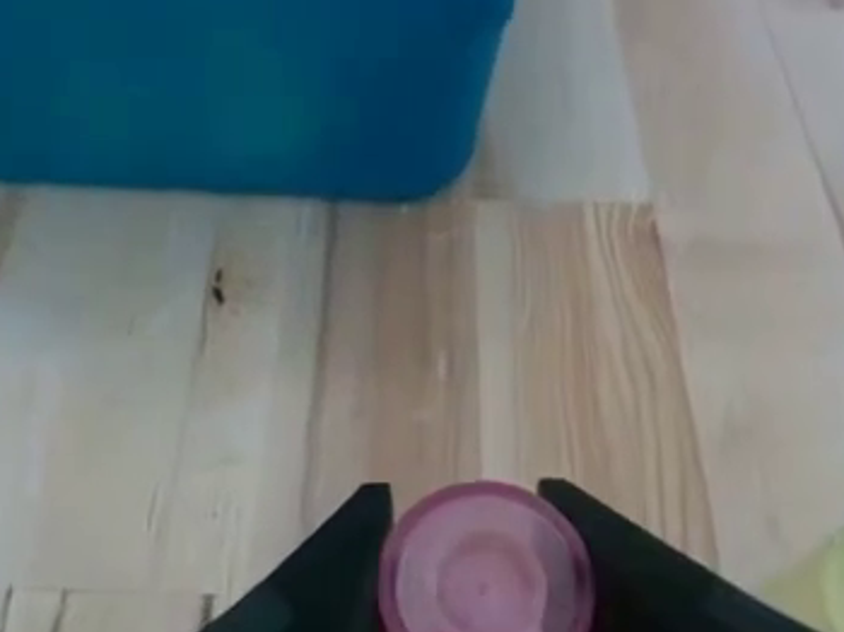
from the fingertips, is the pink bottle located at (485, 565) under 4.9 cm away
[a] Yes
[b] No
[a] Yes
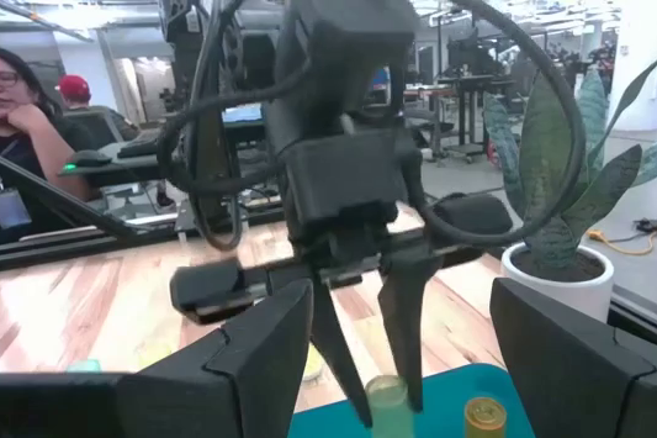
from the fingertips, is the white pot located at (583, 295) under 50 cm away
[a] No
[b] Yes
[b] Yes
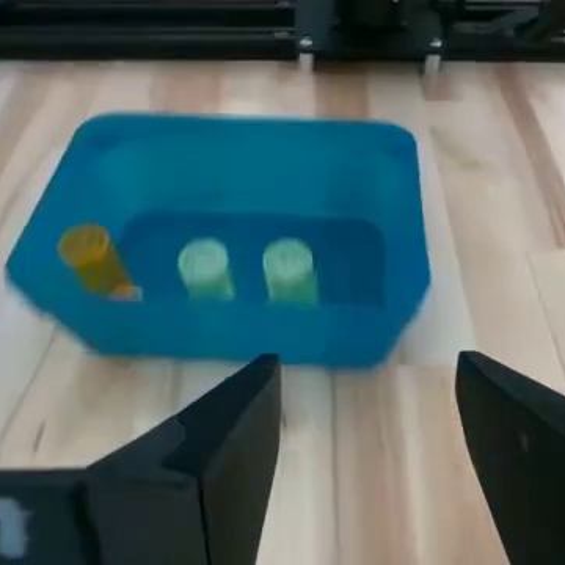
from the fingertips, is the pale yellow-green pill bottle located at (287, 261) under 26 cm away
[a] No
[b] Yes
[b] Yes
